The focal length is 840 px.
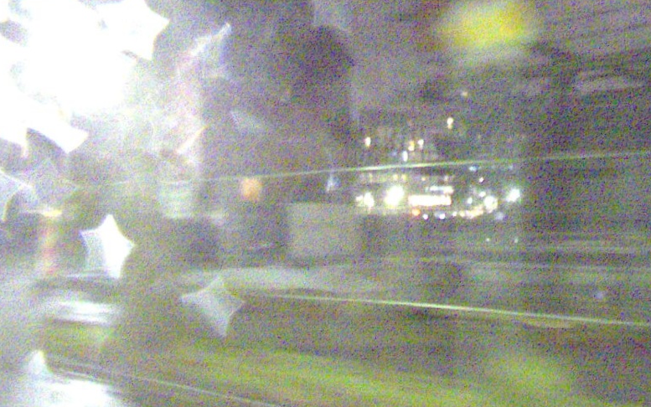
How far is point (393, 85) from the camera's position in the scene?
21654 mm

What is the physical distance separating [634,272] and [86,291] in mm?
11749

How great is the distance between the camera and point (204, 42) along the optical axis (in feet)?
120

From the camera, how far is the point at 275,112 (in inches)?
1550

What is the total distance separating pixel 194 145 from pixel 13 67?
22568 millimetres

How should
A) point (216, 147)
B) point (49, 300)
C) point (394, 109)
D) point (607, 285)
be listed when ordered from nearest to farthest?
point (49, 300) → point (607, 285) → point (394, 109) → point (216, 147)

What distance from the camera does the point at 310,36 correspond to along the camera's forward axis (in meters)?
41.1

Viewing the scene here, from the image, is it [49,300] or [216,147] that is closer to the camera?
[49,300]

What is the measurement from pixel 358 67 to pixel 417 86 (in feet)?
72.3

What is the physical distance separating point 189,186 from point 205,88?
418 cm

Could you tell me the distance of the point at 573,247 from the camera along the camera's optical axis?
18530 millimetres

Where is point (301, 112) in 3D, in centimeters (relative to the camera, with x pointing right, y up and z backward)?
(-108, 425, -4047)

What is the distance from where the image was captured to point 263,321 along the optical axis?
11.4 meters

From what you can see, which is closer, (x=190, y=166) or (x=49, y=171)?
(x=190, y=166)

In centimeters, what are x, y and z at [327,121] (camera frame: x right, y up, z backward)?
(16, 402, -4176)

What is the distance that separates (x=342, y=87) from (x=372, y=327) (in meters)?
32.9

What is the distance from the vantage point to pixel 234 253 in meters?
13.2

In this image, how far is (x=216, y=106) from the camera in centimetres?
3697

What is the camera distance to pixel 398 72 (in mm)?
21866

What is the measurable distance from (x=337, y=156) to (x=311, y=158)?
1.82 m

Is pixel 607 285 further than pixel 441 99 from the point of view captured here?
No

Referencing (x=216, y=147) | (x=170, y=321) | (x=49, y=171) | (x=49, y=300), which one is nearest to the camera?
(x=170, y=321)

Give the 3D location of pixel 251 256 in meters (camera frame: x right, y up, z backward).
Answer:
(-1.10, -0.80, -12.92)
